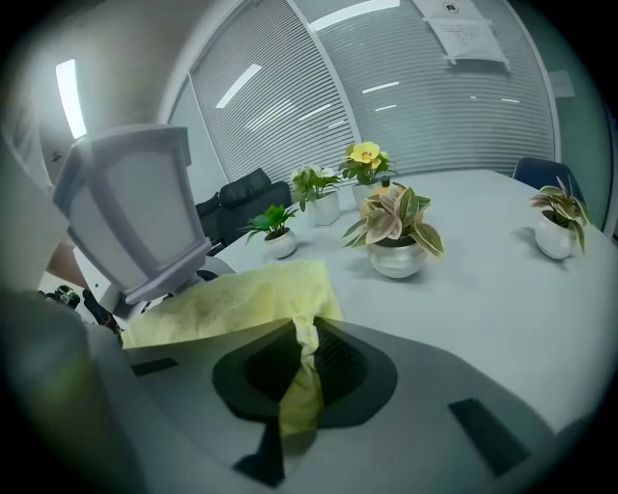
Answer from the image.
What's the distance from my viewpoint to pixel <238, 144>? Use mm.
About 911 mm.
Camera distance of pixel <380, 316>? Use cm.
About 11.1 cm.
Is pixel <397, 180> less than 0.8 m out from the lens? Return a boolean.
True
